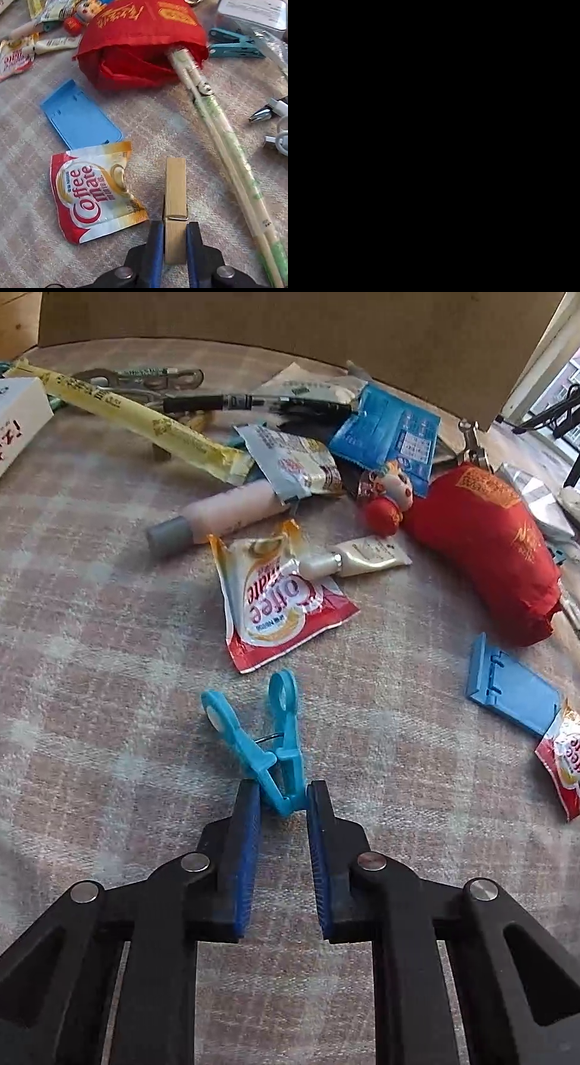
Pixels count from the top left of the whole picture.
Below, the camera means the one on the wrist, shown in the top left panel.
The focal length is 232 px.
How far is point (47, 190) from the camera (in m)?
0.147
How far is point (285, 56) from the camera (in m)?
0.147
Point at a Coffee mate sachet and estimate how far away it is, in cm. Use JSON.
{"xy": [93, 189], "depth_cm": 13.2}
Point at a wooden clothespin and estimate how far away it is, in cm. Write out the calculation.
Pixel: (175, 195)
Edges: (163, 211), (188, 210)
Span in pixels = √((188 - 163)² + (211 - 210)²) = 25 px
Physical span ≈ 1.2 cm
Depth = focal length · physical span / span in pixels = 232 · 1.2 / 25 = 11.1 cm
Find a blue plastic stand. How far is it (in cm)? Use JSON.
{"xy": [79, 115], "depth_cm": 16.1}
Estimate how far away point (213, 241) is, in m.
0.132
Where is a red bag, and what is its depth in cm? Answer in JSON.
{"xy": [142, 37], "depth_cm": 14.2}
